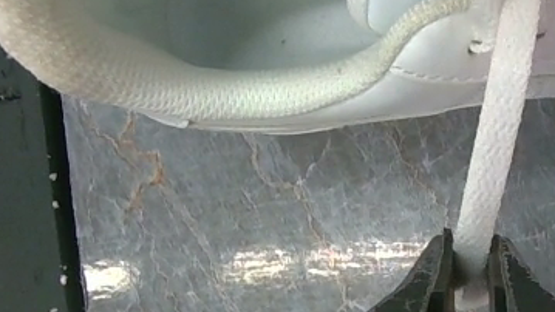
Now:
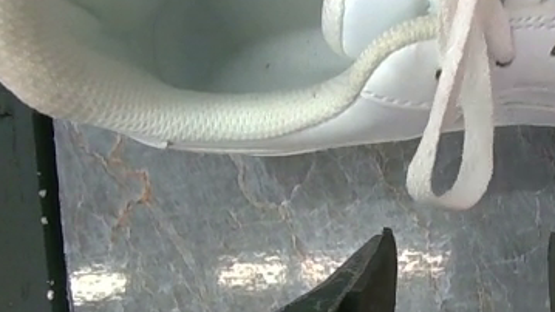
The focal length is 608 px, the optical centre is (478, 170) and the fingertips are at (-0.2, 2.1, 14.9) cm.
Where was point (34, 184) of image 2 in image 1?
[44, 167]
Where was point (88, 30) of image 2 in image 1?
[103, 6]
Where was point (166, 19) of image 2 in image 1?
out of view
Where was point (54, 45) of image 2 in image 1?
[71, 22]
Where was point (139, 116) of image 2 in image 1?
[160, 95]
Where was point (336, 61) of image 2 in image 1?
[355, 35]
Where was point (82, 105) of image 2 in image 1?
[102, 84]
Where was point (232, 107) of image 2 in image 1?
[254, 84]
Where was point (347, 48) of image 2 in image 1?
[372, 22]
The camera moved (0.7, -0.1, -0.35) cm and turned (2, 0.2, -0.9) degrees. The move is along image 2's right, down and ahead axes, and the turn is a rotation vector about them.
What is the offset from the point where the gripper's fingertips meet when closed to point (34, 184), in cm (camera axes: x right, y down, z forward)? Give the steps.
In image 1: (44, 167)
Lens distortion: small
Without the rotation = (44, 167) rotated by (-2, -0.2, 0.9) degrees = (41, 181)
Parallax in x = 41 - 34 = 7 px, too small to triangulate
Depth by eye: about 25.6 cm
Right of the camera: about -19.0 cm
Down from the camera: about 0.6 cm
Offset = (right, down, depth) - fingertips = (-19.0, 0.6, 25.6) - (-0.2, 2.1, 14.9) = (-18.8, -1.5, 10.7) cm
Would the fingertips close on that exact spot? no
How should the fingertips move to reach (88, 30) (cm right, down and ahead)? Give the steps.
In image 1: (103, 6)
Lens distortion: small
Without the rotation = (103, 6) rotated by (-2, -0.2, 0.9) degrees = (106, 22)
Parallax in x = 106 - 88 = 18 px
Pixels from centre = 106 - 478 = -372 px
Depth = (focal length * move right - pixels from centre * move ahead) / parallax = (608 * 0.7 - (-372) * (-0.35)) / 18 = (425.6 - 130.2) / 18 = 295.4 / 18 = 16.4 cm
Right of the camera: about -10.7 cm
Down from the camera: about -3.8 cm
Offset = (right, down, depth) - fingertips = (-10.7, -3.8, 16.4) - (-0.2, 2.1, 14.9) = (-10.5, -5.9, 1.5) cm
Would the fingertips close on that exact spot? no
